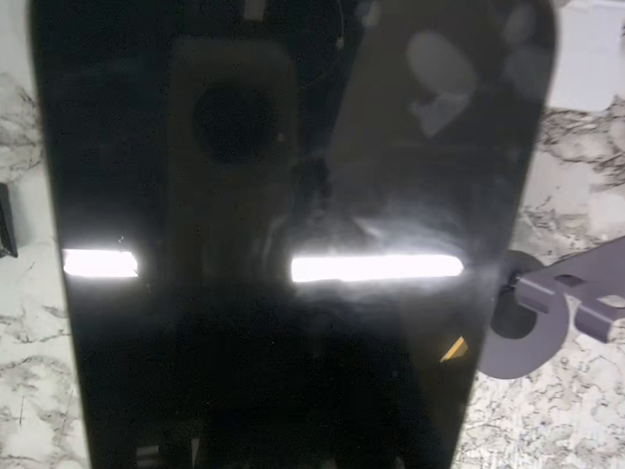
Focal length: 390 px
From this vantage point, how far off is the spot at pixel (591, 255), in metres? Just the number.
0.200
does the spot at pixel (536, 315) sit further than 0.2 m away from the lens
yes
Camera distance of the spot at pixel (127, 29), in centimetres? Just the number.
4.9
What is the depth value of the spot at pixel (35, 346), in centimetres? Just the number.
26.8
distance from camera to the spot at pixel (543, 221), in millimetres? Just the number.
309
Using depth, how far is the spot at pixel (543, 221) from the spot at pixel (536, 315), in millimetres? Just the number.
64
